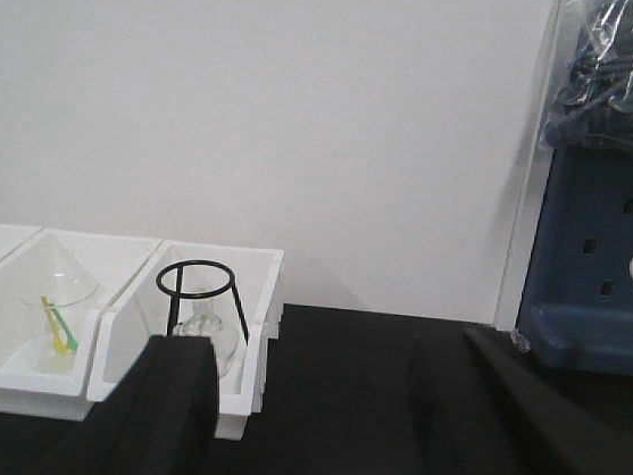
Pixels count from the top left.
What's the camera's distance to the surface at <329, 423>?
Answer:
roughly 59.0 cm
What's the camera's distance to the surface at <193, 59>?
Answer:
roughly 68.0 cm
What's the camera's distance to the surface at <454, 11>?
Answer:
roughly 63.3 cm
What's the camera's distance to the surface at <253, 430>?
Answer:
roughly 57.6 cm
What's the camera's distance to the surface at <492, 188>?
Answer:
roughly 71.1 cm
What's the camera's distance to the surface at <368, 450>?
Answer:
roughly 55.8 cm
